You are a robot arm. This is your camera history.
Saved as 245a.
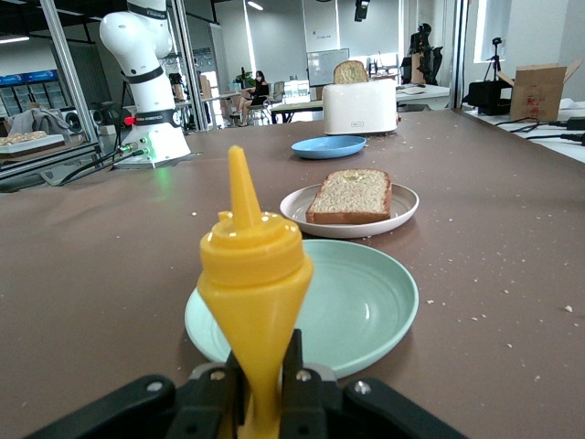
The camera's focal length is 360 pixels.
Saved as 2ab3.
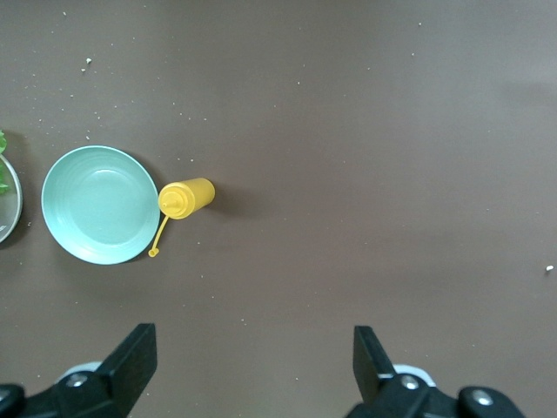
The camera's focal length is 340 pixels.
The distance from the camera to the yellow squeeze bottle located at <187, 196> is 0.424 m.
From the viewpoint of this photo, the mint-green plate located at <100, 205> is 0.570 m away.
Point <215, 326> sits 0.605 m from the camera.
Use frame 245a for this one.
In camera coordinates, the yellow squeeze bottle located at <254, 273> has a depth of 0.105 m.
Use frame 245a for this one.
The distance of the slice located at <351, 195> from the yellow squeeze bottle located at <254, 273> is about 0.427 m.
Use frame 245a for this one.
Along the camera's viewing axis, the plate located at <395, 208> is 0.509 m out.
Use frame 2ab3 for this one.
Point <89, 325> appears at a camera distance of 0.610 m.
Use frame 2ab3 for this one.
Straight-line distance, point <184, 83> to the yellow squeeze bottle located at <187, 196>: 0.225 m.
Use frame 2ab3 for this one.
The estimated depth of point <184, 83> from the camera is 0.542 m.
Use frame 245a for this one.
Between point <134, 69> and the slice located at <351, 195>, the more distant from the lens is point <134, 69>.
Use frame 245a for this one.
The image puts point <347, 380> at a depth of 0.243 m.
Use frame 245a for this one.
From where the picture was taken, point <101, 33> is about 0.871 m away.
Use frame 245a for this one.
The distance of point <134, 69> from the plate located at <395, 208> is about 0.817 m.
